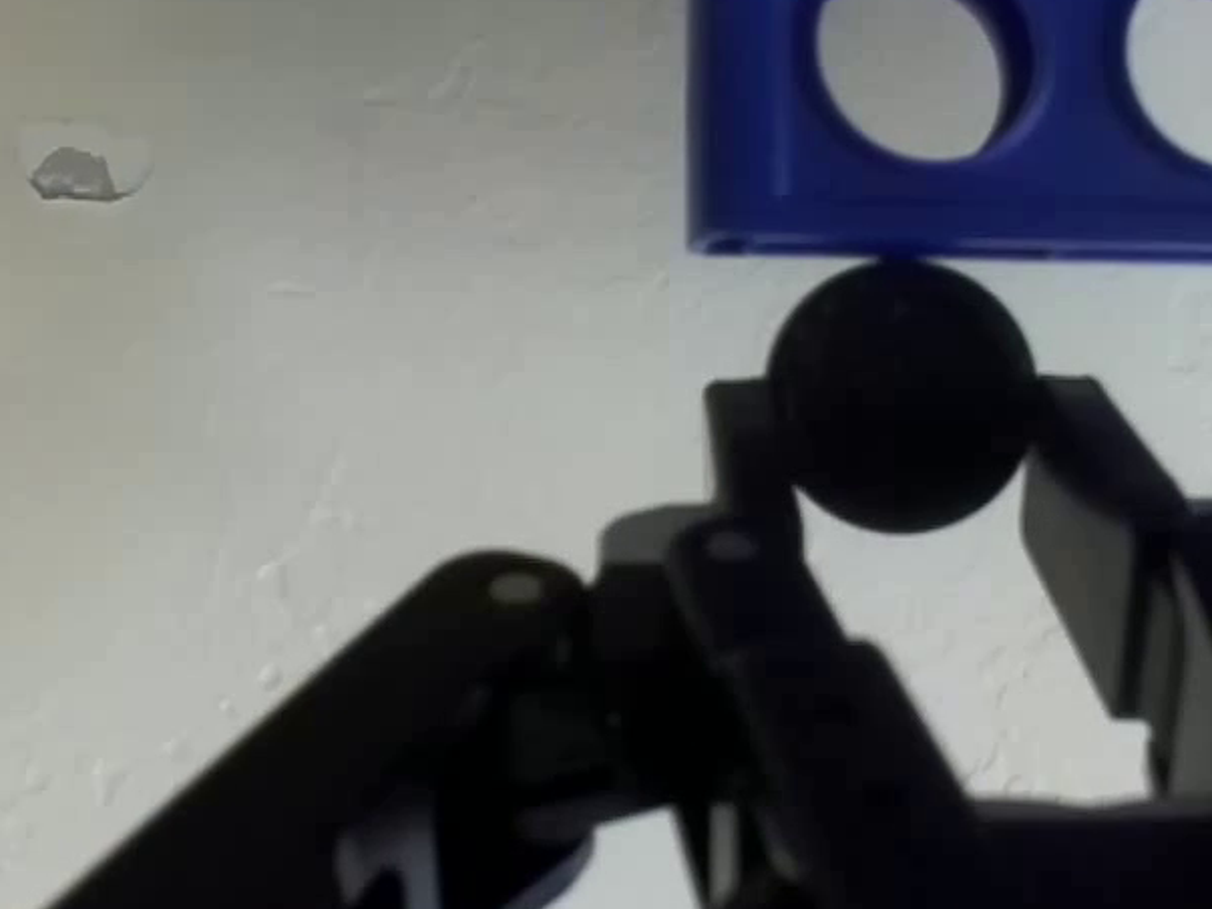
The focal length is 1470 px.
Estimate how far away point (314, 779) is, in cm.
9.7
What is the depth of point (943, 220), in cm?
15.7
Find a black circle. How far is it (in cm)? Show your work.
Position in the image: (901, 373)
Edges: (874, 265), (937, 527)
Span in pixels = √((937 − 874)² + (527 − 265)²) = 269 px
True span ≈ 3.0 cm
Depth = focal length × true span ÷ span in pixels = 1470 × 3.0 ÷ 269 = 16.4 cm
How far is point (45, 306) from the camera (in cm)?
22.8
